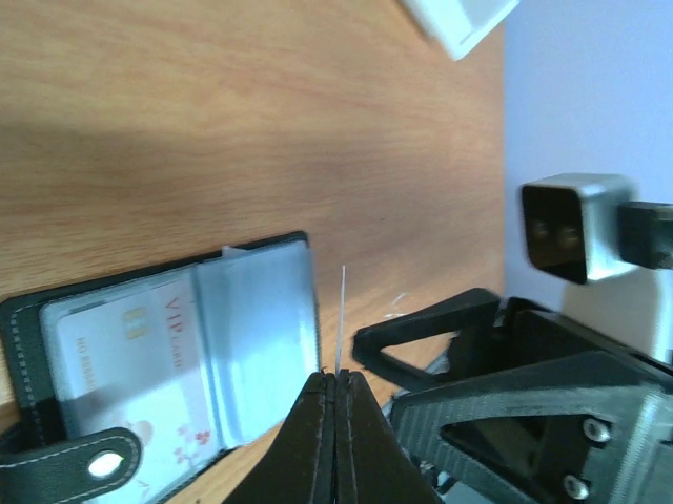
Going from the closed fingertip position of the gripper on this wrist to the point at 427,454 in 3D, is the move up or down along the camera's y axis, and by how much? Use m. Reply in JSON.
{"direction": "down", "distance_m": 0.033}

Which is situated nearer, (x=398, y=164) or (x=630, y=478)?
(x=630, y=478)

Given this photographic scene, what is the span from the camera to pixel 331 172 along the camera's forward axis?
277 mm

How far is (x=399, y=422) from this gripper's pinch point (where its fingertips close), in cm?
4.6

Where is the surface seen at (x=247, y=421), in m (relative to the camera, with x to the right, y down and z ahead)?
(-0.044, 0.088, 0.210)

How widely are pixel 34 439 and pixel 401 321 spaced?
0.15 m

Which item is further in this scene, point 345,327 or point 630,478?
point 345,327

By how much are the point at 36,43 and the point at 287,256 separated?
0.14 metres

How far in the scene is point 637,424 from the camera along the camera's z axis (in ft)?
0.41

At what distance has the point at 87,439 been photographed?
13.5 centimetres

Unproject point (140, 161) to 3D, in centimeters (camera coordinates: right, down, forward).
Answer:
(-8.0, -3.7, 17.0)

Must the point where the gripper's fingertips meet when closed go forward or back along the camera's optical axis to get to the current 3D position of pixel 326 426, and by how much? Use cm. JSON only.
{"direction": "back", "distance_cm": 2.5}

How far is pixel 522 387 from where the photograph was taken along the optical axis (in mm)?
129

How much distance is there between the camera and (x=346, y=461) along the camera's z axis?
62 millimetres

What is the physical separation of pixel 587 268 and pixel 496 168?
47.9cm

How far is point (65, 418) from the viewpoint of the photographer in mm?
143

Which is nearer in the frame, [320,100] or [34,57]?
[34,57]

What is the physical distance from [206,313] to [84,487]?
7.8 centimetres

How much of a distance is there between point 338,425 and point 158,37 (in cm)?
17.7

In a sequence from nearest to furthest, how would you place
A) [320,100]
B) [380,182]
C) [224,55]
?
[224,55] → [320,100] → [380,182]

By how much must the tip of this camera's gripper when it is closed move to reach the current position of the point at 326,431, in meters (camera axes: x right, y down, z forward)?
(-0.002, -0.003, -0.027)

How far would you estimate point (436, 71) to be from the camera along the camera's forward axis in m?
0.41

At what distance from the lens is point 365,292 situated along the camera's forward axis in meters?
0.32

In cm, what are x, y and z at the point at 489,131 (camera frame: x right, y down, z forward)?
(21.7, -16.3, 56.8)

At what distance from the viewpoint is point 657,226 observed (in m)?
0.15

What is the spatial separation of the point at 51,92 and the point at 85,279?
0.07 m

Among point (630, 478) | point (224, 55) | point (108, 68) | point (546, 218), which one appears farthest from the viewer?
point (224, 55)
